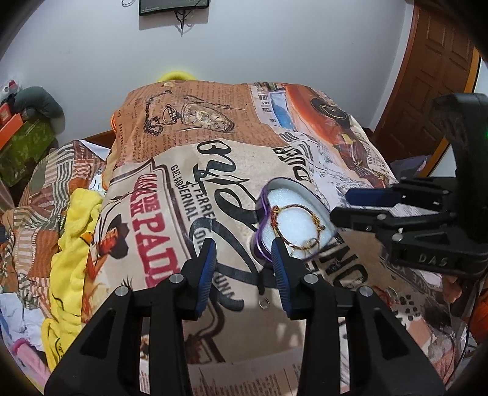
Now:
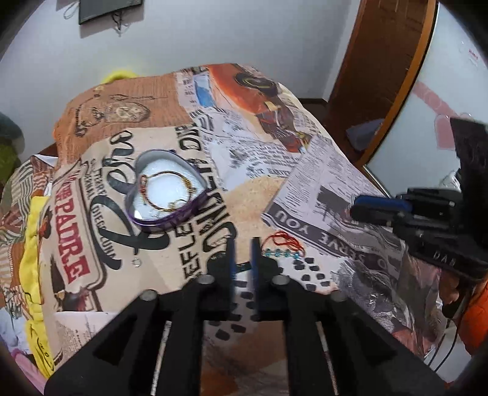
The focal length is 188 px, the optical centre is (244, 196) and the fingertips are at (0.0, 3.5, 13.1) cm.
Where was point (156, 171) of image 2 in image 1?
[286, 203]
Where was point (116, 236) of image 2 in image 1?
[233, 272]
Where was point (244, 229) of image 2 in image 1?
[375, 274]
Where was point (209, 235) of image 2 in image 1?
[338, 275]
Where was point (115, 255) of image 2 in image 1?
[233, 294]
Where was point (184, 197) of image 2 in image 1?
[315, 236]
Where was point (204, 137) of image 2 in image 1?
[309, 168]
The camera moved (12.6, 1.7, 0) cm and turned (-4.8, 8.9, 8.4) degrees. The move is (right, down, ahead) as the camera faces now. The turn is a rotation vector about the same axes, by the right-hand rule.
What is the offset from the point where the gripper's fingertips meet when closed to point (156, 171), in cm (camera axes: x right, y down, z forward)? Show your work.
In image 1: (286, 203)
Lens distortion: too large to triangulate
Depth by eye ~ 22.0 cm
Right of the camera ~ -11.2 cm
Down from the camera ~ -3.1 cm
From the fingertips = (right, down, depth) - fingertips = (-11.2, -3.1, 22.0) - (0.0, 3.5, 13.1) = (-11.2, -6.6, 8.9) cm
Between the fingers? no
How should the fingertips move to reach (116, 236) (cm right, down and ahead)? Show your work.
In image 1: (233, 272)
Lens distortion: too large to triangulate
Depth by eye ~ 18.5 cm
Right of the camera ~ -15.5 cm
Down from the camera ~ 4.9 cm
From the fingertips = (right, down, depth) - fingertips = (-15.5, 4.9, 18.5) - (0.0, 3.5, 13.1) = (-15.5, 1.4, 5.4) cm
Between the fingers? no
